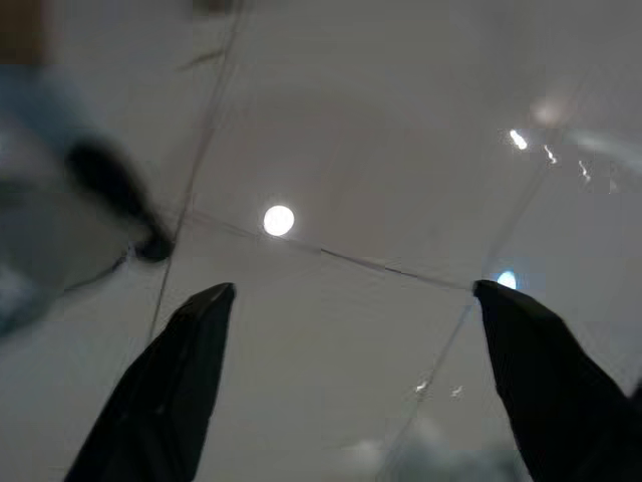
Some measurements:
Question: I'm trying to figure out if the spot at pixel <344, 265> or the spot at pixel <177, 315> is closer to the camera. Which?
Answer: I'd say the spot at pixel <177, 315>.

Question: What's the z-distance of the spot at pixel <231, 79> from the camera?
Answer: Estimated at 59.4 cm.

Question: what depth is the spot at pixel <583, 374> at
Answer: The spot at pixel <583, 374> sits about 7.1 cm away.

